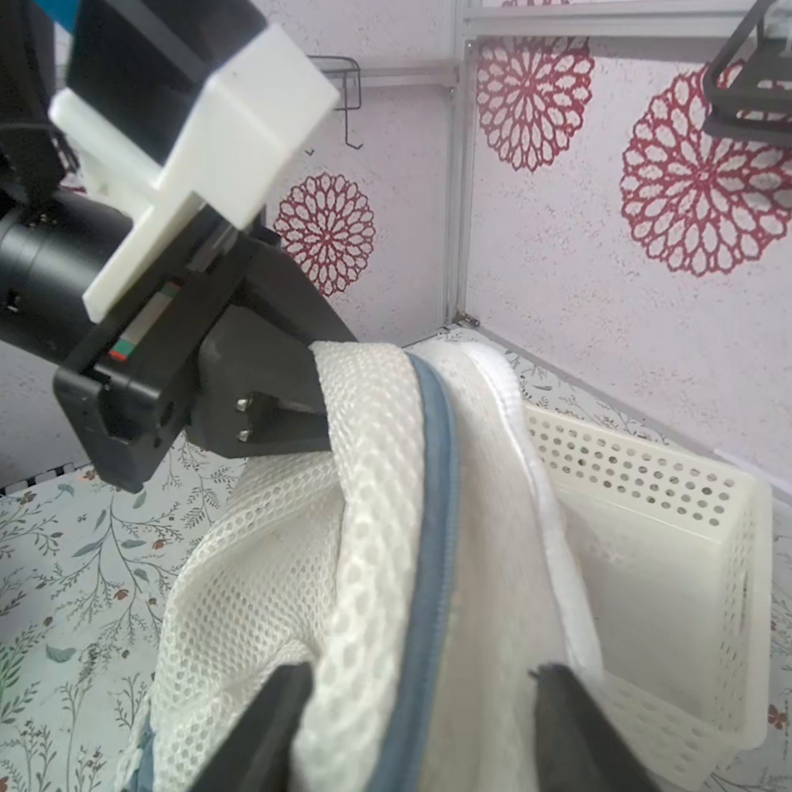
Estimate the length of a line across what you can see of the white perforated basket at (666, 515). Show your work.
Real span ≈ 26.7 cm
Opposite edges: (644, 440), (728, 762)
Apparent span = √((728 − 644)² + (762 − 440)²) = 333 px
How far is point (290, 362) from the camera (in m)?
0.173
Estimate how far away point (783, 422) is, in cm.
59.5
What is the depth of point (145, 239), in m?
0.134
